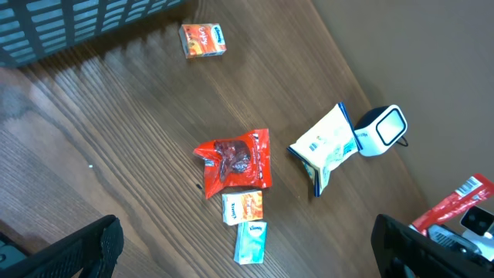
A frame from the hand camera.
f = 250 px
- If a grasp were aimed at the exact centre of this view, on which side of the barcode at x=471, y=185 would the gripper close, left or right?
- left
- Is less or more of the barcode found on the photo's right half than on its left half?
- more
